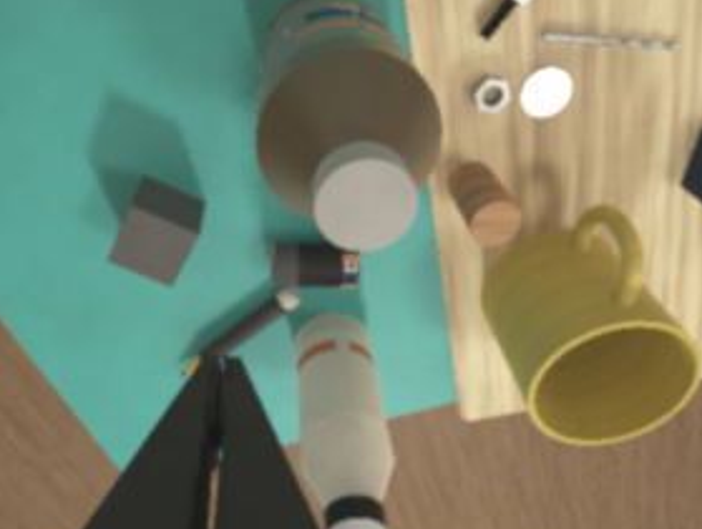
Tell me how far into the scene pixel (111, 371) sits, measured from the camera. 40.5 centimeters
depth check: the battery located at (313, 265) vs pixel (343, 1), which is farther the battery located at (313, 265)
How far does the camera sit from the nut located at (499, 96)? 32.6 centimeters
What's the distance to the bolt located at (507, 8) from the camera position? 29.8 centimeters
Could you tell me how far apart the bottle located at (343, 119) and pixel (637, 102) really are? 21.6 centimeters
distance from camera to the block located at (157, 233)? 30.9 centimeters
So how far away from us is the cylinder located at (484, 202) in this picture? 31.1 centimeters
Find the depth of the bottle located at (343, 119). 19.0 centimeters
